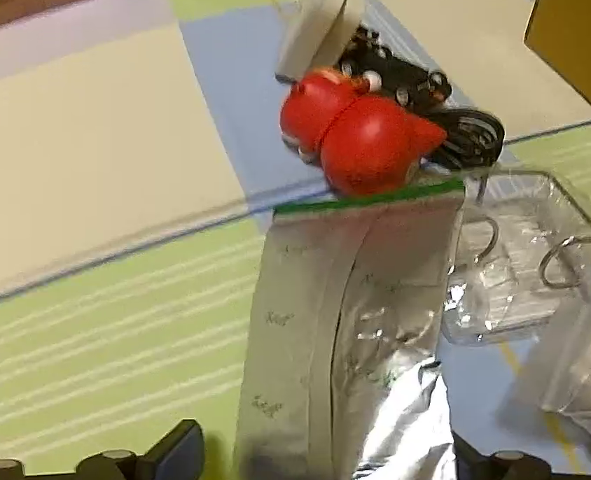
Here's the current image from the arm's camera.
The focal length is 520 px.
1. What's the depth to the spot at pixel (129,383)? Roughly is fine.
Approx. 19 cm
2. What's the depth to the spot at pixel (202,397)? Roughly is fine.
Approx. 18 cm
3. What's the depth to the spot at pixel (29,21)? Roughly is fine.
Approx. 34 cm
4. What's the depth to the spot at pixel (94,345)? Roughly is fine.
Approx. 20 cm
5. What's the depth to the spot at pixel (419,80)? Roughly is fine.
Approx. 27 cm
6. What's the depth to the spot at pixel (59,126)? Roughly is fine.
Approx. 27 cm
